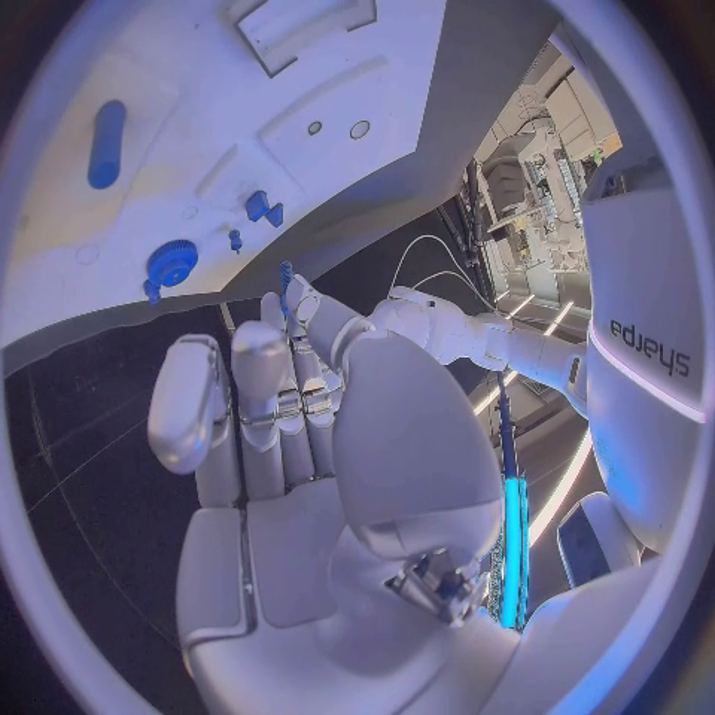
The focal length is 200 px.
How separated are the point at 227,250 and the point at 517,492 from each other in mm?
818

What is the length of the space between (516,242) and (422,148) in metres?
3.450

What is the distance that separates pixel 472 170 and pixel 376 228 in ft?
1.193

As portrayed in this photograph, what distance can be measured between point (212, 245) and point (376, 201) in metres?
0.305

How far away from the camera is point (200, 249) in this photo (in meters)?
0.196

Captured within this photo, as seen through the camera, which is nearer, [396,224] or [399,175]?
[399,175]

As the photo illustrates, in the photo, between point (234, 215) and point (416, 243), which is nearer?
point (234, 215)

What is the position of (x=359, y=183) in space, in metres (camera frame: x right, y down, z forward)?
(0.014, -0.213, 0.266)

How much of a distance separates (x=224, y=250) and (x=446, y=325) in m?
0.378

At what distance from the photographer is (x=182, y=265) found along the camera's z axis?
0.557 ft

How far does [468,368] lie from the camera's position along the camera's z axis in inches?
42.79

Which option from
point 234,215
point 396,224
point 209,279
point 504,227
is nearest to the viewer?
point 234,215

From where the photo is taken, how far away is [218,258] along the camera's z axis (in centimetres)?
24.2

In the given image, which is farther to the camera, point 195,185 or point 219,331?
point 219,331

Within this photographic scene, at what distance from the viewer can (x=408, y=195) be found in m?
0.395

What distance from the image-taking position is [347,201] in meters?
0.305

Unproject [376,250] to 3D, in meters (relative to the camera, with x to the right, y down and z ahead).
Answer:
(0.086, -0.291, 0.651)

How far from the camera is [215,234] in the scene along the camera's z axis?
19.2cm

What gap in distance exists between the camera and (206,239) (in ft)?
0.615

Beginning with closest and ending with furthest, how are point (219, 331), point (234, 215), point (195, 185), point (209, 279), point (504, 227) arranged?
1. point (195, 185)
2. point (234, 215)
3. point (209, 279)
4. point (219, 331)
5. point (504, 227)

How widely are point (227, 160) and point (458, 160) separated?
0.407 m

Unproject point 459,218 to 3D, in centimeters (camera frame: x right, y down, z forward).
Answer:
(41.5, -42.5, 63.6)

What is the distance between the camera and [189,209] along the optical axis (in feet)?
0.436
